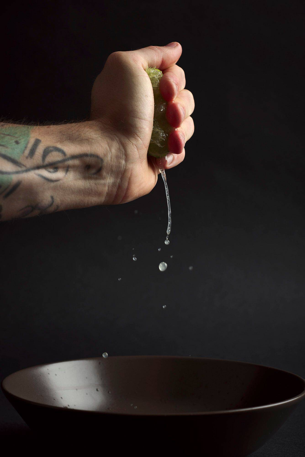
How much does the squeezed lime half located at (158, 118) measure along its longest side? 5.8 centimetres
